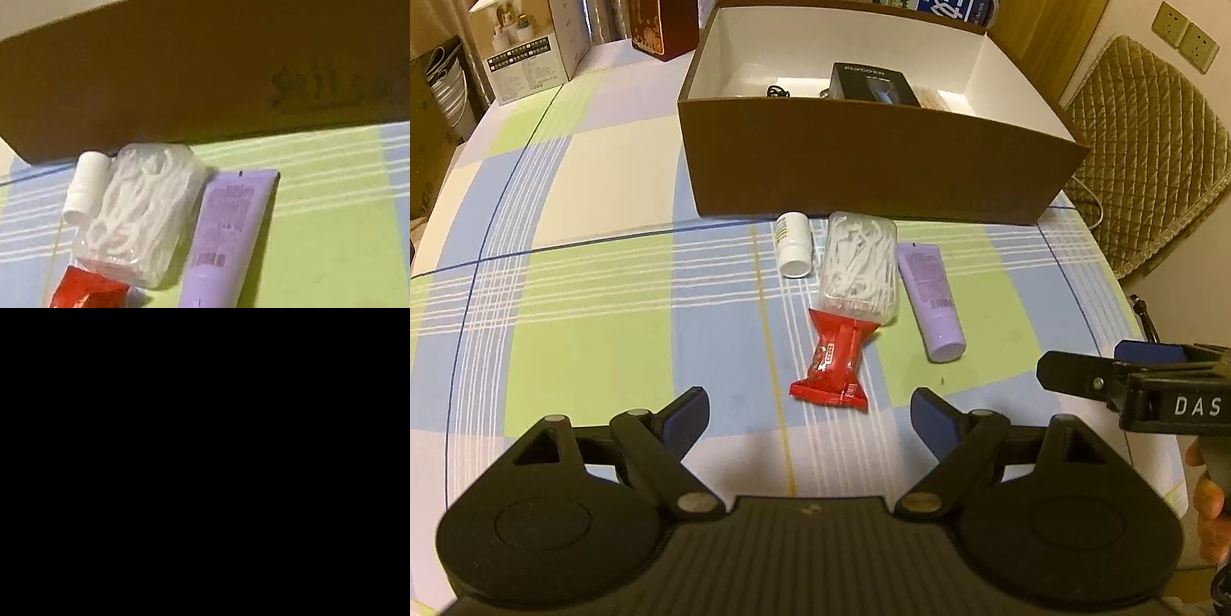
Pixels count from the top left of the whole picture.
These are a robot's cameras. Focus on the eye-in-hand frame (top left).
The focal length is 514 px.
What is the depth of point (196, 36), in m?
0.258
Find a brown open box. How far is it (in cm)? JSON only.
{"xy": [237, 73], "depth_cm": 28.0}
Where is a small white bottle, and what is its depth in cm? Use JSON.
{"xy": [84, 183], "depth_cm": 32.1}
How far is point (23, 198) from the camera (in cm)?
37.0
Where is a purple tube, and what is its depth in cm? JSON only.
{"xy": [225, 245], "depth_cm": 26.6}
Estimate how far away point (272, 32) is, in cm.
25.2
